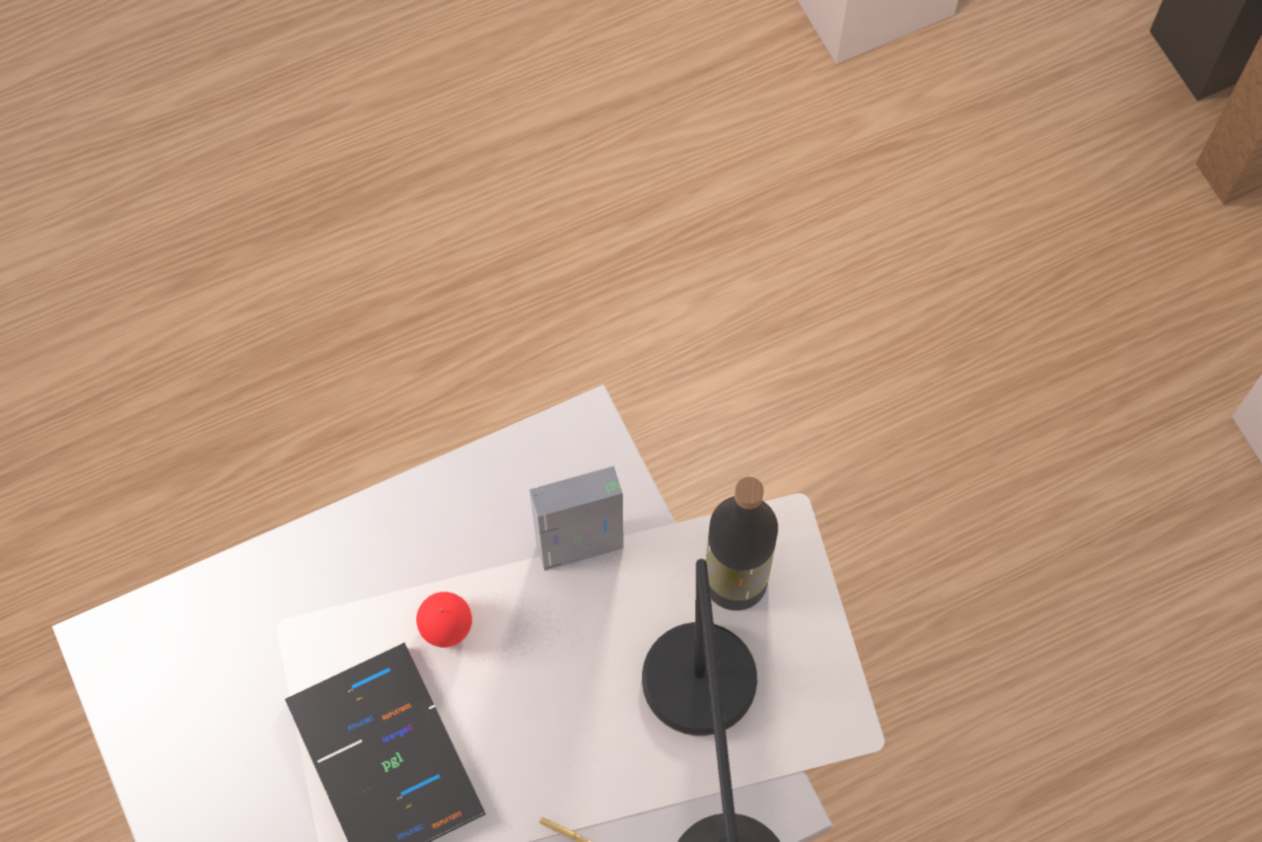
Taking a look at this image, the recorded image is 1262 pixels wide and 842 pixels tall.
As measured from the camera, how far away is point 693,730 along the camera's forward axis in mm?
2304

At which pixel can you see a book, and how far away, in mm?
(385, 752), 2296 mm

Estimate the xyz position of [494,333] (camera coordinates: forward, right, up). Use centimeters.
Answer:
(337.7, -22.8, 14.6)

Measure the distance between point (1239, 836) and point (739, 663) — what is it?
112.8cm

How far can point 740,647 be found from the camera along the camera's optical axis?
2340mm

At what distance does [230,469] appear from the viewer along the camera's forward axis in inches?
129.28

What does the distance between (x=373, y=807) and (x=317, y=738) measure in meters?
0.10

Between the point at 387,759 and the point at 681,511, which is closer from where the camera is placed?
the point at 387,759

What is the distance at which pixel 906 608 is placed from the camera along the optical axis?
10.475 feet

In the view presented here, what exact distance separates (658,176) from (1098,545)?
0.97 meters

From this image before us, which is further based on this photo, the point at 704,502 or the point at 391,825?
the point at 704,502

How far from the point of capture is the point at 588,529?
7.573 ft

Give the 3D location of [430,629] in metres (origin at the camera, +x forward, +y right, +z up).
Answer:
(2.313, -0.230, -0.239)

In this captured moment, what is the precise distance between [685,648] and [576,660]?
12.9cm

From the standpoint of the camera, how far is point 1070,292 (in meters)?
3.41

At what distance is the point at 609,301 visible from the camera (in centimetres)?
340.1

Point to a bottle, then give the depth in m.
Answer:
(740, 547), 2.191 m

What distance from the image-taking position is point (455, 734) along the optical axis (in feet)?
7.61
